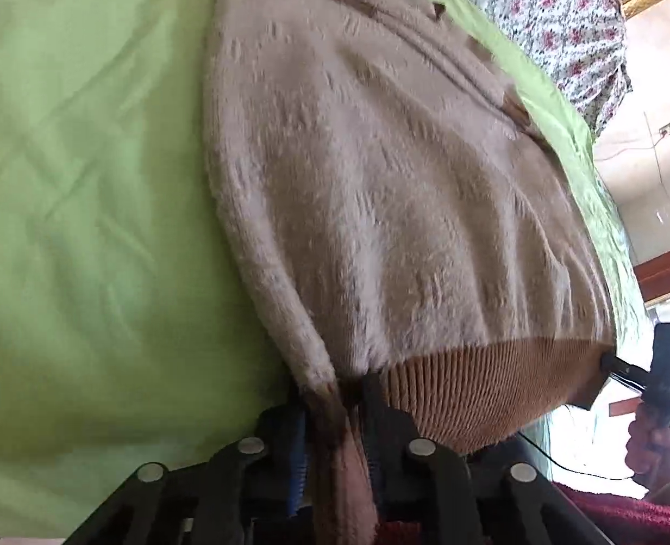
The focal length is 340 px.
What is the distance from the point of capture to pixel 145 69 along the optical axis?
13.1 cm

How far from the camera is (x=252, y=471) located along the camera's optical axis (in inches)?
2.59

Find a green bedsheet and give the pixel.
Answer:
(44, 203)

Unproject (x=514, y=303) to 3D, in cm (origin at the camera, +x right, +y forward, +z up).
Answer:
(12.2, 20.5, -2.0)

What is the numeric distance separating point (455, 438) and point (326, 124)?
0.173 metres

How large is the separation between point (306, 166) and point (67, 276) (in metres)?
0.110

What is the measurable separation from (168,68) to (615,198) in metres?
2.334

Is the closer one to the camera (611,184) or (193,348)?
(193,348)

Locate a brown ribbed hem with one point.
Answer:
(478, 394)

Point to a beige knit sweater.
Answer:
[386, 165]

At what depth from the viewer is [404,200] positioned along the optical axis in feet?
0.605

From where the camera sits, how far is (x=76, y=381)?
0.089 metres

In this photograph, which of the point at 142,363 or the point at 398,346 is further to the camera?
the point at 398,346

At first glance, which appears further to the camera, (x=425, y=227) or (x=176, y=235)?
(x=425, y=227)

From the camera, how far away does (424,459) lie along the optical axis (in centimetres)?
6.6

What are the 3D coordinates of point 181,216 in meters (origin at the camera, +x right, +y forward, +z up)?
(-0.060, 0.122, 0.023)

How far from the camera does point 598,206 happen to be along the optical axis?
53.8cm

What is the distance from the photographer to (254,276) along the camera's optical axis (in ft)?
0.374

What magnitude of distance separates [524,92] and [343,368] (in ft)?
2.242

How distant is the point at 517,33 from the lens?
583 mm
